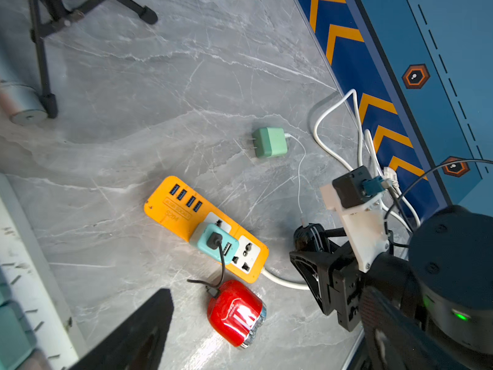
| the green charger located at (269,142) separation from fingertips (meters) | 0.25 |
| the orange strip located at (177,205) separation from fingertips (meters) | 0.18 |
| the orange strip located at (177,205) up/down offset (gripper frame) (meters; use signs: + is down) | 0.04 |
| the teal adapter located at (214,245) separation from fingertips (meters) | 0.10 |
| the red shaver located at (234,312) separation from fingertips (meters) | 0.18 |
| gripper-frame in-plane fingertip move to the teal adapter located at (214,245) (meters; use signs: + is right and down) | [-0.05, 0.04] |
